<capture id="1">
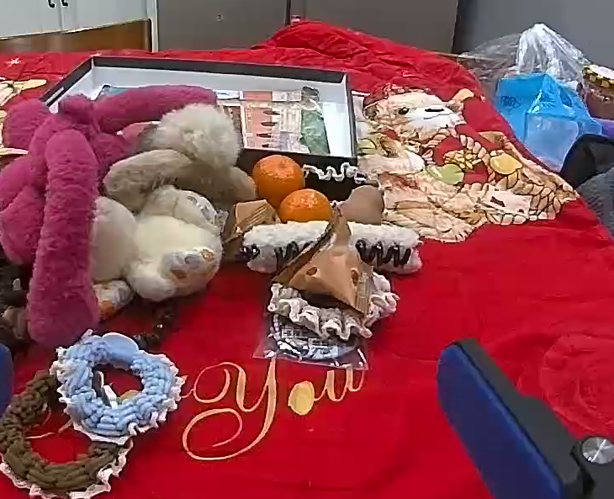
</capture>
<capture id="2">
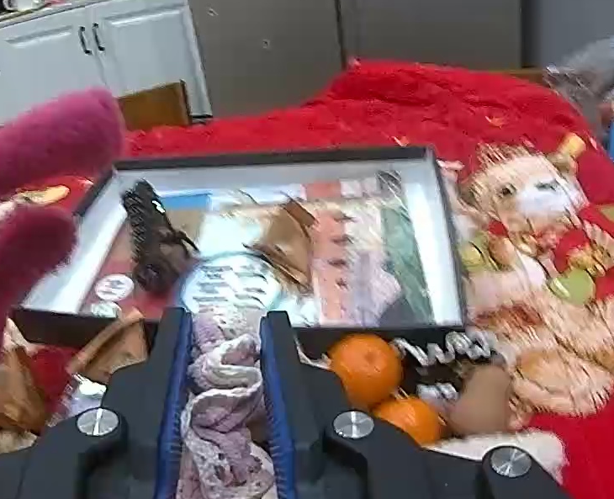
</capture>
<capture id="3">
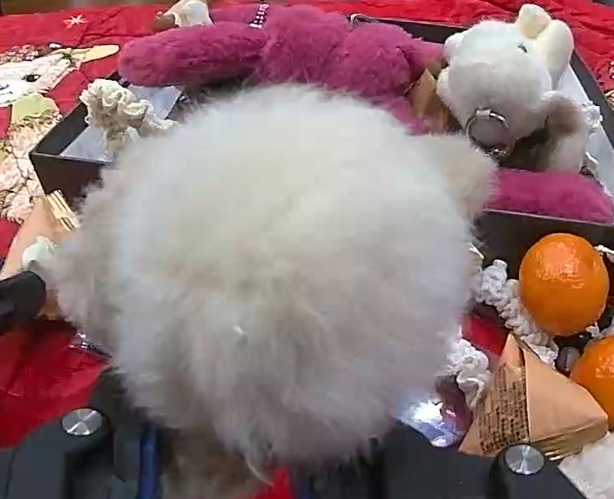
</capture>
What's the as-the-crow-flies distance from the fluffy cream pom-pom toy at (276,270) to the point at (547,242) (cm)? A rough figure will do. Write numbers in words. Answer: Fifteen centimetres
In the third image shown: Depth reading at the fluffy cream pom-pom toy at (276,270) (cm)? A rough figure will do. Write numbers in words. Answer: Six centimetres
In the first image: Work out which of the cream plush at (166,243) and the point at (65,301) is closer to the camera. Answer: The point at (65,301)
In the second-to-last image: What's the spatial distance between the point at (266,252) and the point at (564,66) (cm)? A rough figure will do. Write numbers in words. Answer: Fifty-four centimetres
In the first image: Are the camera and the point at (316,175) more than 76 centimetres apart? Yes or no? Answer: No
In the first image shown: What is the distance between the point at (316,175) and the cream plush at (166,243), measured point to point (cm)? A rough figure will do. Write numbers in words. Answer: Fourteen centimetres
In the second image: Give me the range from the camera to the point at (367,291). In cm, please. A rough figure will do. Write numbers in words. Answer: Thirty-five centimetres
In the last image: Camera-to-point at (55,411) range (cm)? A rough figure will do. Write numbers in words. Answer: Seventeen centimetres
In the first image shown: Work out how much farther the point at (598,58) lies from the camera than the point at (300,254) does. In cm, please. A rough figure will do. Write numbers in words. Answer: Fifty-two centimetres
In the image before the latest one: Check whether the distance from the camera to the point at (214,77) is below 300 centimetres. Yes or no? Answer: Yes
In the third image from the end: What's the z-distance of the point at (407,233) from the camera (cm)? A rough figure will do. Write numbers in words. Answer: Thirty-four centimetres
